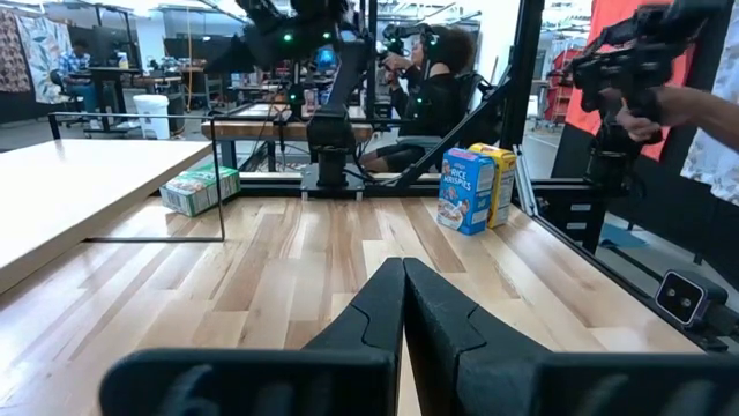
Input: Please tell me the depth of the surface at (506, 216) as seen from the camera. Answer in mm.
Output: about 653 millimeters
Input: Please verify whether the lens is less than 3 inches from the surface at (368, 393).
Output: yes
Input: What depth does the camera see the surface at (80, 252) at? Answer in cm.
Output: about 50.8 centimeters
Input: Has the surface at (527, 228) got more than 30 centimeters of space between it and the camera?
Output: yes
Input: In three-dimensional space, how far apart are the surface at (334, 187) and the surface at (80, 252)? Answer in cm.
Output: about 41.9 centimeters
